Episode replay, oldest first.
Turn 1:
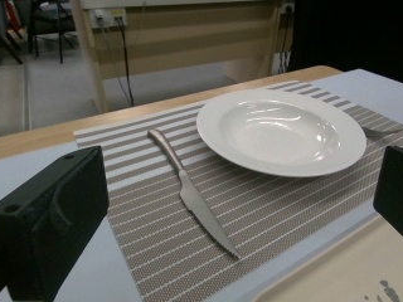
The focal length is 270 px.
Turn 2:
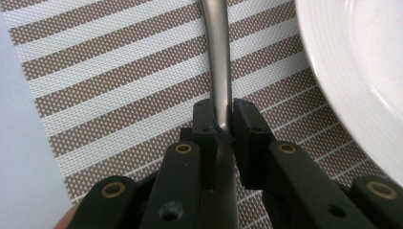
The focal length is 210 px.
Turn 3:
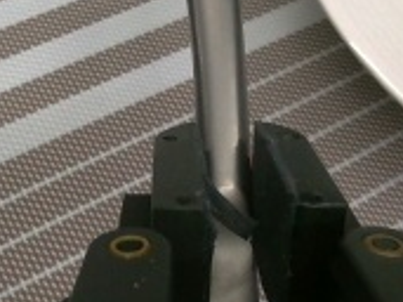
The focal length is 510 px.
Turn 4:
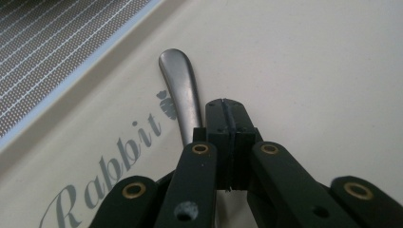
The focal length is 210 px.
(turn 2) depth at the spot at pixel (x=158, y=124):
11.4 cm.
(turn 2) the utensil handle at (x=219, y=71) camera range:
10.2 cm.
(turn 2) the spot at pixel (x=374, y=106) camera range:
9.5 cm.
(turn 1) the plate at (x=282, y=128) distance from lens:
39.7 cm.
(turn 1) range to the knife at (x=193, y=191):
29.5 cm.
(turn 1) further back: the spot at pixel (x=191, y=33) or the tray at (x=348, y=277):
The spot at pixel (x=191, y=33).
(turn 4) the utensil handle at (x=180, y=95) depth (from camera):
10.7 cm.
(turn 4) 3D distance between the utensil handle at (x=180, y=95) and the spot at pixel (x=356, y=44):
11.2 cm.
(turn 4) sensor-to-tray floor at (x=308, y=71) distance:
12.2 cm.
